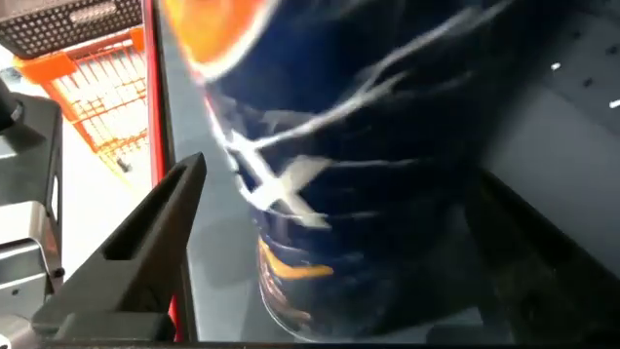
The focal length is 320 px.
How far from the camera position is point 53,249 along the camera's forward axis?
34.7 cm

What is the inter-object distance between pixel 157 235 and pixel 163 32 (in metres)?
0.301

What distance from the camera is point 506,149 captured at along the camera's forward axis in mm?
221

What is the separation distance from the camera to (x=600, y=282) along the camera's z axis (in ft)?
0.233

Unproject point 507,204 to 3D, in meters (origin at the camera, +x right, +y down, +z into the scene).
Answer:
(0.057, 0.009, 0.092)

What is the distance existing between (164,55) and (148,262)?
27.2 cm

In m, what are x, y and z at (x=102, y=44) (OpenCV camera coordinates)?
(-0.391, -0.246, 0.592)

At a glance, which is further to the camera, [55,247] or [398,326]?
[55,247]

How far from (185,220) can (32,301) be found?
0.328 m

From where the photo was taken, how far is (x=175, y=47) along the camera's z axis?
0.990 ft

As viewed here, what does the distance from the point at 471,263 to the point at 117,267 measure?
168mm

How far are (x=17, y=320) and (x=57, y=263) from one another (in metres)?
0.065

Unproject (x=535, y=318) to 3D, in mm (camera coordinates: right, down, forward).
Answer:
(57, 36, 80)

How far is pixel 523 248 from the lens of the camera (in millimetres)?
83

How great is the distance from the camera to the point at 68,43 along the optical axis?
1.834 ft

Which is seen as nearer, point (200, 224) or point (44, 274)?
point (200, 224)

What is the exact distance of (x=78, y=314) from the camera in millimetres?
62

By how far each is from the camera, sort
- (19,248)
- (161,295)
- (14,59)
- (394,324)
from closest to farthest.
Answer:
1. (161,295)
2. (394,324)
3. (19,248)
4. (14,59)

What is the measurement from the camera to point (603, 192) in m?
0.196

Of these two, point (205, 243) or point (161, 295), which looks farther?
point (205, 243)

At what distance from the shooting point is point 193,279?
0.170m

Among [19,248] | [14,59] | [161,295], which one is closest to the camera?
[161,295]

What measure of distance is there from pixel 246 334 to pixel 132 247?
0.093 metres
